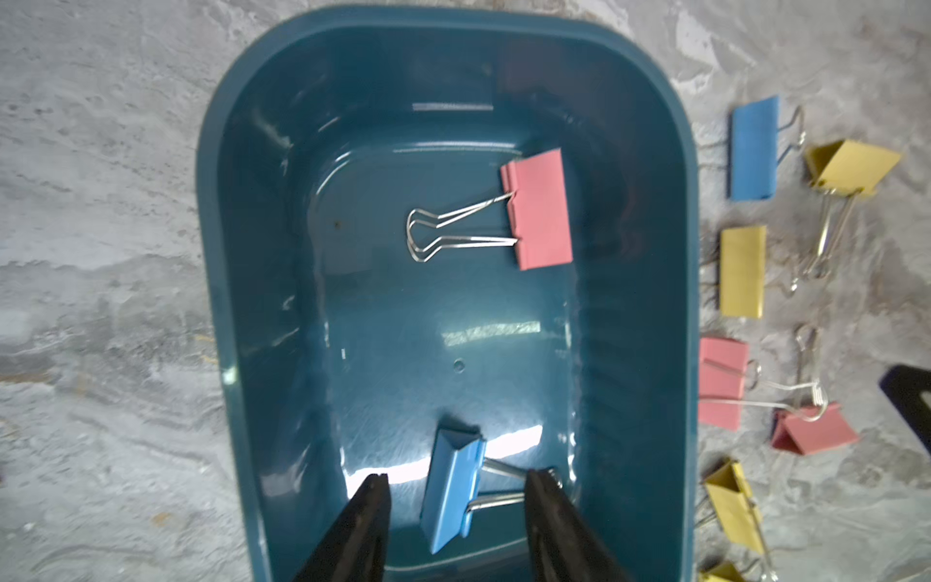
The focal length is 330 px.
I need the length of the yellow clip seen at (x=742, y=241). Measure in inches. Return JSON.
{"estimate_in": 1.9}
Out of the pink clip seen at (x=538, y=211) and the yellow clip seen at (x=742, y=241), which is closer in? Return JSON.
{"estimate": "pink clip"}
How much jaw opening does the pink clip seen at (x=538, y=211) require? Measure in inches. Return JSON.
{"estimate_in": 1.1}
